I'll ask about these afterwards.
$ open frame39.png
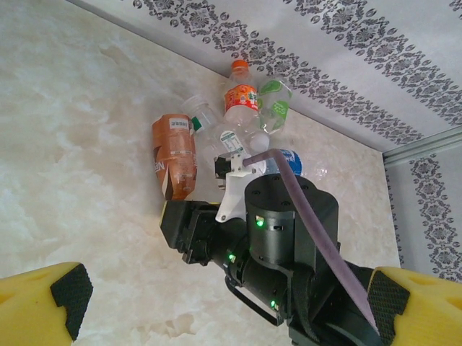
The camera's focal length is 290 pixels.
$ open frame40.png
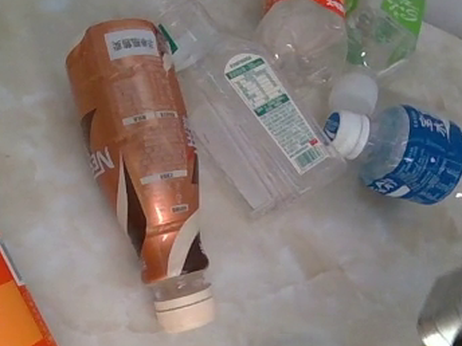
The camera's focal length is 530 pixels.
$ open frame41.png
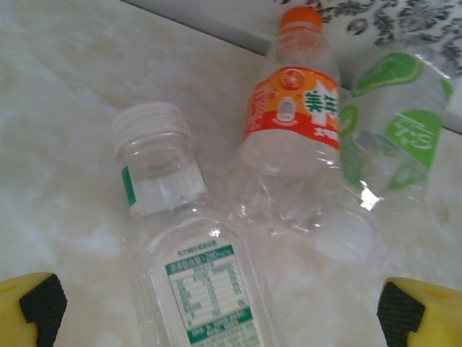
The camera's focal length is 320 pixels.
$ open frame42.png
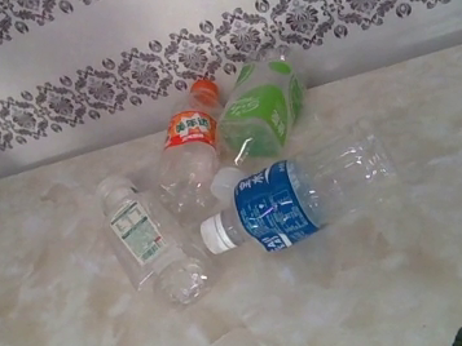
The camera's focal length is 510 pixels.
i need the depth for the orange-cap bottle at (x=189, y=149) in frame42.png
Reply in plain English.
The distance from the camera to the orange-cap bottle at (x=189, y=149) in frame42.png comes out to 0.467 m.
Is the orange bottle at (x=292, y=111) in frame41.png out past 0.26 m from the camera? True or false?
false
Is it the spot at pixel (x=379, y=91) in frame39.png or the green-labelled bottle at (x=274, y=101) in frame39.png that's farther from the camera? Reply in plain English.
When the spot at pixel (x=379, y=91) in frame39.png and the green-labelled bottle at (x=274, y=101) in frame39.png are compared by camera distance, the farther is the spot at pixel (x=379, y=91) in frame39.png.
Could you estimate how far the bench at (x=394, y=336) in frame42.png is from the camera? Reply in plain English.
From the lens, the bench at (x=394, y=336) in frame42.png is about 0.341 m away.
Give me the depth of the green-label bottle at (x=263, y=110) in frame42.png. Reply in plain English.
The distance from the camera to the green-label bottle at (x=263, y=110) in frame42.png is 0.456 m.
